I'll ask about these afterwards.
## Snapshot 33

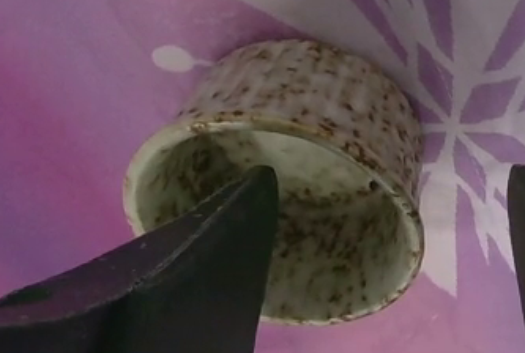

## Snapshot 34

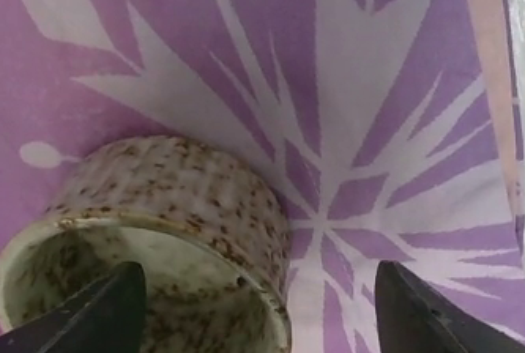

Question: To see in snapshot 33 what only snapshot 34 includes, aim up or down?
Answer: up

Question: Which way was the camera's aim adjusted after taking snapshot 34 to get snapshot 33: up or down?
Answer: down

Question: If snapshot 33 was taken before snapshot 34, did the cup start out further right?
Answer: yes

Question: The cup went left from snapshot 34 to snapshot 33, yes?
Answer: no

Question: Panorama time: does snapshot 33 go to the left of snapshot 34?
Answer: yes

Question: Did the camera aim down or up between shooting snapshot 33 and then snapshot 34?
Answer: up

